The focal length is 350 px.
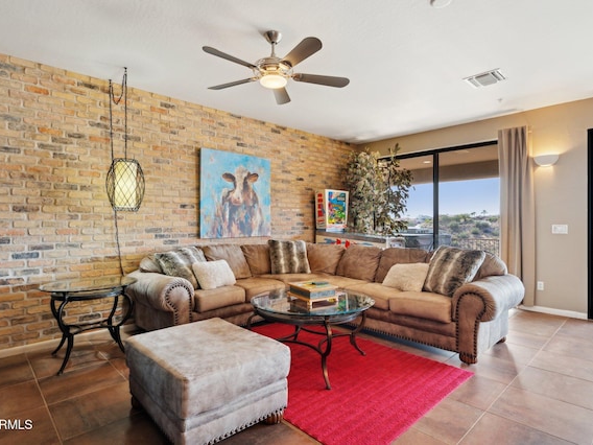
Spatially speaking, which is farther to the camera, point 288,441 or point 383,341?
point 383,341

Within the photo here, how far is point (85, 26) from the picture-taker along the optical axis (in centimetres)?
264

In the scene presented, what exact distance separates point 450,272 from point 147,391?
2802 mm

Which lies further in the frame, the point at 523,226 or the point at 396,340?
the point at 523,226

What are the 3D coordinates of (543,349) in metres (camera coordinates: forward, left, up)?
(3.30, -2.30, -1.18)

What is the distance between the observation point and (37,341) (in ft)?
10.7

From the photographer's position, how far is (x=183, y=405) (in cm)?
163

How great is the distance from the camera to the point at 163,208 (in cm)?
415

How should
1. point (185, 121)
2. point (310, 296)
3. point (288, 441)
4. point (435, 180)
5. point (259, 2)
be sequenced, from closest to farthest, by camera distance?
1. point (288, 441)
2. point (259, 2)
3. point (310, 296)
4. point (185, 121)
5. point (435, 180)

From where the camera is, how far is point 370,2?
7.79 feet

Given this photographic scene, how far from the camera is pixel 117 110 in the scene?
3.77m

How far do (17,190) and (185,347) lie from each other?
94.8 inches

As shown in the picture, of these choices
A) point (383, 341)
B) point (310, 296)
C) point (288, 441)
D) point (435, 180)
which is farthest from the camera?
point (435, 180)

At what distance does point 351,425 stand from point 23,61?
4.06 meters

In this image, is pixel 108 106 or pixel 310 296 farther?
pixel 108 106

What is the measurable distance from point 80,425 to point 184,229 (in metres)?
2.57

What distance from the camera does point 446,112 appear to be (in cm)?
479

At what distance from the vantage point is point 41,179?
327cm

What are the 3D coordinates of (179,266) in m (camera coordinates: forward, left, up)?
(3.68, 1.24, -0.47)

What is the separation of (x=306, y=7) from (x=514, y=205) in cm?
392

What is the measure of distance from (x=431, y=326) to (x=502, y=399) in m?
0.84

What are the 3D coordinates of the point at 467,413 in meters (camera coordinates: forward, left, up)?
(2.20, -1.07, -1.19)

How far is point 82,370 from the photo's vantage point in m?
2.80
